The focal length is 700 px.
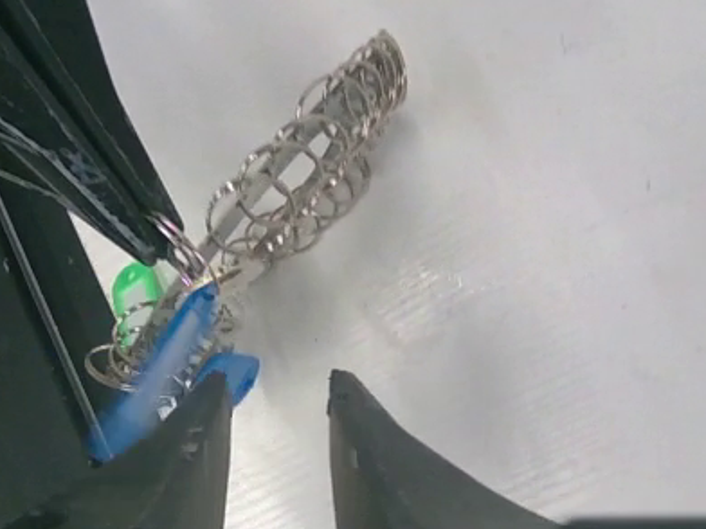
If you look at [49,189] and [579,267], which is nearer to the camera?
[49,189]

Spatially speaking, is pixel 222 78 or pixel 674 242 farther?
pixel 222 78

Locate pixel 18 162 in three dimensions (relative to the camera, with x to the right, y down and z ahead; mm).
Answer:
(-81, -25, 165)

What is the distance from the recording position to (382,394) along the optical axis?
29.0cm

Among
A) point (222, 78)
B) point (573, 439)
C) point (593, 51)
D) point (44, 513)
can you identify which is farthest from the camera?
point (222, 78)

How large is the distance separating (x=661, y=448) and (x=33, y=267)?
28.1 centimetres

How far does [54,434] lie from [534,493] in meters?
0.208

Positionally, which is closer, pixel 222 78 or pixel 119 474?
pixel 119 474

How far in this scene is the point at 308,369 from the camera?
0.967ft

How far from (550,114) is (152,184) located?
7.59 inches

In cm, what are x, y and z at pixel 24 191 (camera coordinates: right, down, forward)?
(-15.8, -3.5, 32.6)

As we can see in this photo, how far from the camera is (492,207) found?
295 mm

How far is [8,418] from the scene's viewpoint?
30.8 cm

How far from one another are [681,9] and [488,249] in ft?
0.398

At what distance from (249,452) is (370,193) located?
0.400ft

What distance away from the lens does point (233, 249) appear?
171mm

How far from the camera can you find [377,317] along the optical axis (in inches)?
11.59

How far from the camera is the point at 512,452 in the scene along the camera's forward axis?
11.02 inches

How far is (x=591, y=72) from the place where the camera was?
0.978 feet

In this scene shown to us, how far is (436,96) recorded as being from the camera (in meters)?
0.305

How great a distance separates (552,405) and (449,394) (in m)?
0.040

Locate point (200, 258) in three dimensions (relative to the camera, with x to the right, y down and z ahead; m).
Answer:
(-0.036, -0.001, 0.164)

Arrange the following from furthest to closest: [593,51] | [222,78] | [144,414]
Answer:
1. [222,78]
2. [593,51]
3. [144,414]
